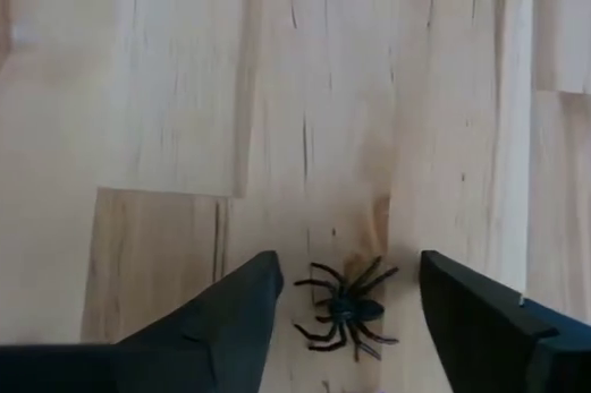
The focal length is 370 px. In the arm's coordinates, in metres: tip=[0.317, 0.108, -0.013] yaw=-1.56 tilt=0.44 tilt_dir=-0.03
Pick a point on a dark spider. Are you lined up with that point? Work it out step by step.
Dark spider: pixel (353, 310)
Spot straight below the gripper: (352, 265)
Error right in the picture ≈ 0.000 m
Error up in the picture ≈ -0.012 m
Picture right, in the arm's axes = (cos(yaw), sin(yaw)) = (cos(-1.56), sin(-1.56)) = (0.011, -1.000)
Picture up, in the arm's axes = (-sin(yaw), cos(yaw)) = (1.000, 0.011)
Move = error right × picture right + error up × picture up = 0.000 × (0.011, -1.000) + (-0.012) × (1.000, 0.011) = (-0.012, 0.000) m
Goal = tip + move = (0.317, 0.108) + (-0.012, 0.000) = (0.305, 0.108) m
Length of the move = √((-0.012)² + 0.000²) = 0.012 m
Lined up (within 0.02 m)? 0.012 < 0.02, so yes
